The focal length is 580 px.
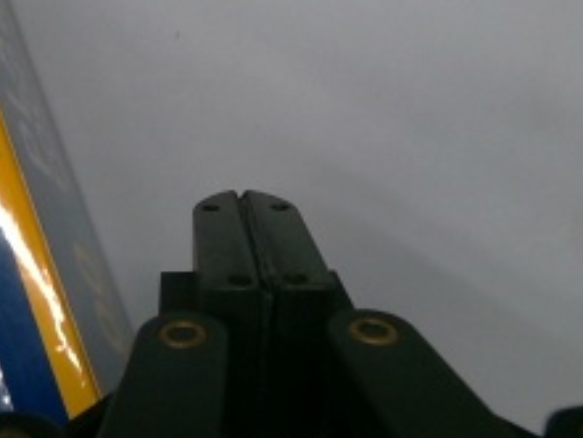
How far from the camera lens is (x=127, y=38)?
17.4 centimetres

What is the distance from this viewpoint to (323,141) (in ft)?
0.586

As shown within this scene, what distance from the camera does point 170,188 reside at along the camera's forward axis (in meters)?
0.169

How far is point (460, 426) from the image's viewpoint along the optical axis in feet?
0.195

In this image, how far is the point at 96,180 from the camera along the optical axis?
0.165 metres

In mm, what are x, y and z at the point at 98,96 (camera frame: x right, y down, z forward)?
(-60, -38, 170)

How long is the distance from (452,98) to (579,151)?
4.0 centimetres

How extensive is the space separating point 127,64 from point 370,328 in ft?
0.428

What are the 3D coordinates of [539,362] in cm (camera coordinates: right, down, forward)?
(6.8, 4.0, 17.6)

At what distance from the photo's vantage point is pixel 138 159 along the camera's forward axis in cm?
16.8

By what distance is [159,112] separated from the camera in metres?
0.172

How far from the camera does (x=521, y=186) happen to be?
185 millimetres

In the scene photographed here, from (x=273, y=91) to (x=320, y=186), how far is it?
0.109 ft

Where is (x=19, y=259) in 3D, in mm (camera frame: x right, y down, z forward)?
(-50, 8, 100)

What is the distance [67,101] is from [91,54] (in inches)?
0.68

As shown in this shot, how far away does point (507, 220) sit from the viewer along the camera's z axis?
18.3cm

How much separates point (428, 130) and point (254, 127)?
0.053 metres
